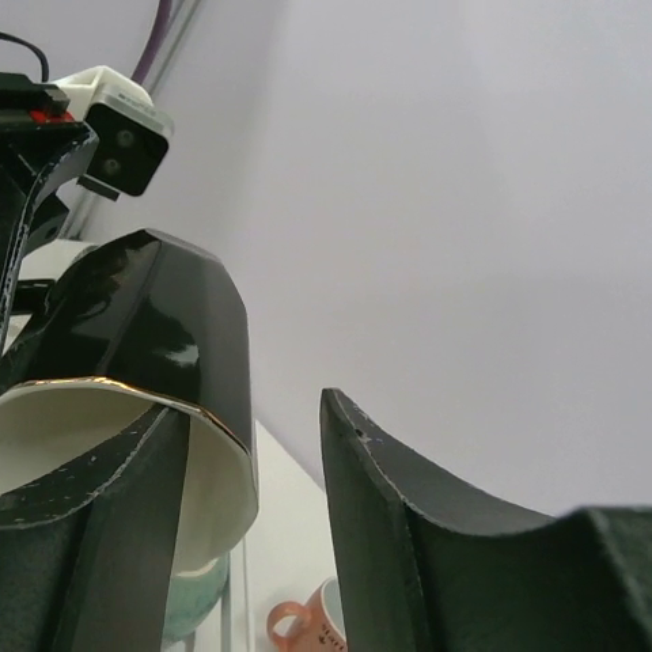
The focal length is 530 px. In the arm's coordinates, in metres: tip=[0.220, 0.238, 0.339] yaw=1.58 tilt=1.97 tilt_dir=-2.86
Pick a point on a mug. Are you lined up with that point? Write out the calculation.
Mug: at (317, 630)
Where the gripper would land if lowered straight down: (248, 410)
Offset right in the picture: about 0.218 m
Offset up in the picture: about 0.182 m (as if seen from straight overhead; perspective puts the point's pixel below the landing spot)
Picture right, in the arm's axes = (cos(yaw), sin(yaw)) = (cos(1.58), sin(1.58)) = (-0.009, 1.000)
Picture up, in the arm's axes = (-sin(yaw), cos(yaw)) = (-1.000, -0.009)
Move = offset right * picture right + offset up * picture up = 0.218 * (-0.009, 1.000) + 0.182 * (-1.000, -0.009) = (-0.184, 0.216) m
New position = tip + move = (0.220, 0.238) + (-0.184, 0.216) = (0.036, 0.454) m
Distance to move = sqrt((-0.184)^2 + 0.216^2) = 0.284 m
Lined up (within 0.02 m)? 0.284 >= 0.02, so no
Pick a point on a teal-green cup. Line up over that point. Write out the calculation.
Teal-green cup: at (193, 591)
Where the gripper would land if lowered straight down: (248, 410)
Offset right in the picture: about 0.077 m (as if seen from straight overhead; perspective puts the point's pixel left of the landing spot)
Offset up in the picture: about 0.118 m (as if seen from straight overhead; perspective puts the point's pixel below the landing spot)
Picture right, in the arm's axes = (cos(yaw), sin(yaw)) = (cos(1.58), sin(1.58)) = (-0.009, 1.000)
Picture up, in the arm's axes = (-sin(yaw), cos(yaw)) = (-1.000, -0.009)
Move = offset right * picture right + offset up * picture up = 0.077 * (-0.009, 1.000) + 0.118 * (-1.000, -0.009) = (-0.119, 0.076) m
New position = tip + move = (0.220, 0.238) + (-0.119, 0.076) = (0.101, 0.314) m
Distance to move = sqrt((-0.119)^2 + 0.076^2) = 0.141 m
Already lined up (within 0.02 m)? 0.141 >= 0.02, so no
